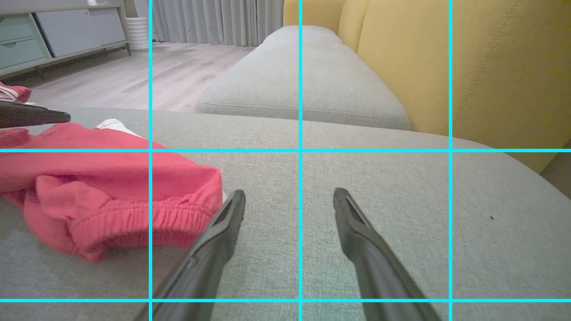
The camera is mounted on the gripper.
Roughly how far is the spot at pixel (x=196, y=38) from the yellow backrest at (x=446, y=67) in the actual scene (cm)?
387.9
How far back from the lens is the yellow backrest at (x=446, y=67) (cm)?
47.2
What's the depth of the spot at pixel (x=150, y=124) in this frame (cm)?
31.8
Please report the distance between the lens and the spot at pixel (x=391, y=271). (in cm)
6.3
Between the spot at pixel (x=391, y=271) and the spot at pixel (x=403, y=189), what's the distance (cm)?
18.9
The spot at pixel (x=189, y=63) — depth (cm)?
227.3
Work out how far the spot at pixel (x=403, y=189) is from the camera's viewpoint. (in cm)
22.8
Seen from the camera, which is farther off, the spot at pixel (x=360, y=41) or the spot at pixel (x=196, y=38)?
spot at pixel (x=196, y=38)
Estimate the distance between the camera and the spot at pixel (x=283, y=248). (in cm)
16.4
